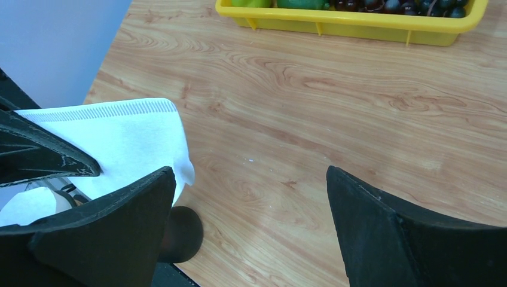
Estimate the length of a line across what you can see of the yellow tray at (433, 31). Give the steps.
Actual size ~ 34.9 cm
Edge pixels: (237, 23), (478, 23)
Size in the image = 478 - 237 = 241 px
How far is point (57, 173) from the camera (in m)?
0.17
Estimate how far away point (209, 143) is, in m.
0.46
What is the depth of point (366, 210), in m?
0.10
